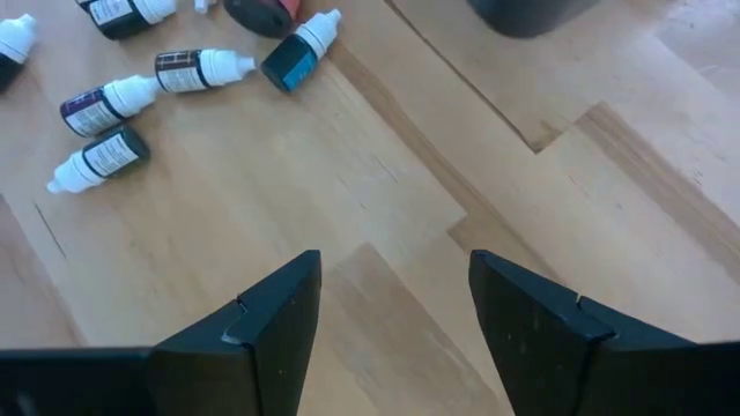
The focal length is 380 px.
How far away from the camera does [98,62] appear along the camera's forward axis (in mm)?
205

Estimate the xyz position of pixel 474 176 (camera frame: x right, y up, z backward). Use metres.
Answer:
(0.050, 0.015, -0.179)

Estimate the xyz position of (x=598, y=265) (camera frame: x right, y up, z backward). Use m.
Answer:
(0.103, -0.026, -0.167)

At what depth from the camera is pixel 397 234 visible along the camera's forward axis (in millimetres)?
176

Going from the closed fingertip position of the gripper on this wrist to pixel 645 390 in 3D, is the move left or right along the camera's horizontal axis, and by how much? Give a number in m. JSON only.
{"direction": "right", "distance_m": 0.026}

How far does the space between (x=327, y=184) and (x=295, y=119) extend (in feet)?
0.125

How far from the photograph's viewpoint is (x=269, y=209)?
18.2cm

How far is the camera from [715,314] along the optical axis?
16.0cm

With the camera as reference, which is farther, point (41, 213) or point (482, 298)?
point (41, 213)

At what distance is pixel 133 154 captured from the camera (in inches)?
7.03

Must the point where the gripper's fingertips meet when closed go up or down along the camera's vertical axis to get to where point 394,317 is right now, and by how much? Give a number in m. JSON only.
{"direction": "down", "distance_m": 0.031}

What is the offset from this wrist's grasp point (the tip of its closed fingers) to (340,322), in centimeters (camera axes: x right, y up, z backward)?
(-2.3, -3.4, -6.1)

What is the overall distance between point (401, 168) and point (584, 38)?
11.4cm

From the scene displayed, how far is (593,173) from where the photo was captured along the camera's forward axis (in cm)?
17.5

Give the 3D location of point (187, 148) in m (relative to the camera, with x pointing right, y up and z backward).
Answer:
(-0.092, 0.030, -0.191)

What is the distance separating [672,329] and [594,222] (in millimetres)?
54

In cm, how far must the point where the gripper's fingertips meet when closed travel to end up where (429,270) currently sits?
6.6

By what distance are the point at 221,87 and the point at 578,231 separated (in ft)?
0.622

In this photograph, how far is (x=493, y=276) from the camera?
0.296 feet

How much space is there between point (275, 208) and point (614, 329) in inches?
5.87

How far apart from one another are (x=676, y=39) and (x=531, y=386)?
201 mm

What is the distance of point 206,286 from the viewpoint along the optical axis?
0.177 m

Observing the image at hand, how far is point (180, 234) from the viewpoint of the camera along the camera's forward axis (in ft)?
0.601

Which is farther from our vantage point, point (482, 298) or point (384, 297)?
point (384, 297)

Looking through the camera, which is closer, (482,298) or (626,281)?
(482,298)
